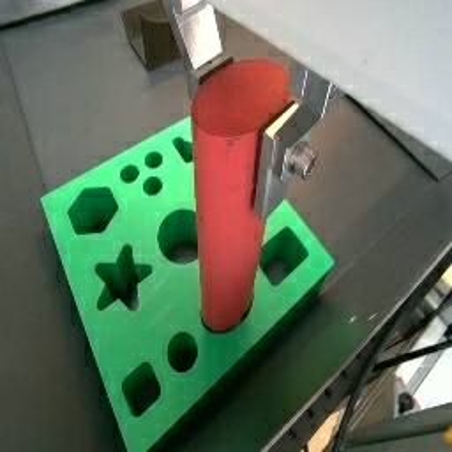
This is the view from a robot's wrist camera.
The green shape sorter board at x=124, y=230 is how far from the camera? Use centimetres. 29.0 centimeters
